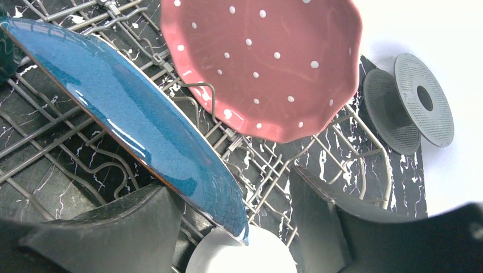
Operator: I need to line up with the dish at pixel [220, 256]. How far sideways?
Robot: Approximately 10mm left.
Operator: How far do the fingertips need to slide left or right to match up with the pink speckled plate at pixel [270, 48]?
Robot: About 34mm right.
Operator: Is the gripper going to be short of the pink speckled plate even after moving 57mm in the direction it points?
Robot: Yes
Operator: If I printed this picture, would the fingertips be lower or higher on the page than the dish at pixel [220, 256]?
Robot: The fingertips are higher in the picture.
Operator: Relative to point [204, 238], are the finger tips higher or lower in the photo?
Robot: In the photo, the finger tips appear higher than point [204, 238].
